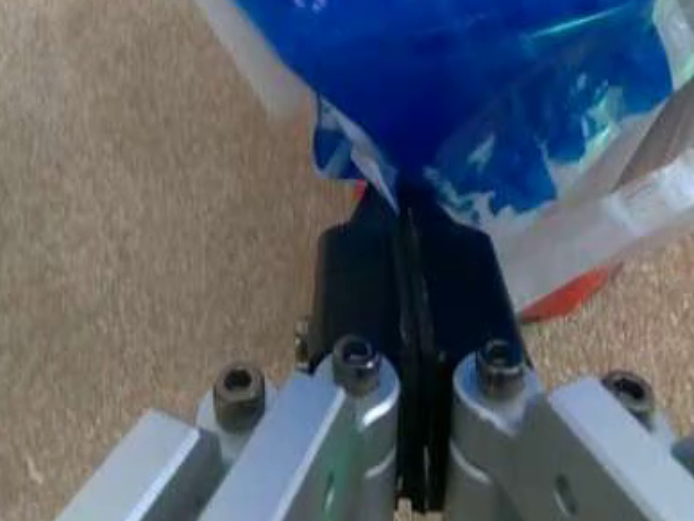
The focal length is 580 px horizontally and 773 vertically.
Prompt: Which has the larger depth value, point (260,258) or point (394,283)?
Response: Point (260,258) is more distant.

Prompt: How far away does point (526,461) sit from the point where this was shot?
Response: 8.5 centimetres.

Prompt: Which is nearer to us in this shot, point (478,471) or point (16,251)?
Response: Point (478,471).

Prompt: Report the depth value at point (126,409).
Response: Roughly 35.2 centimetres from the viewpoint.

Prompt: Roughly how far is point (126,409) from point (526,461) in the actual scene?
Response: Looks like 31.3 centimetres.

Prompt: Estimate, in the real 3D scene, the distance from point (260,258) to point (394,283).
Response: Looks like 25.8 centimetres.

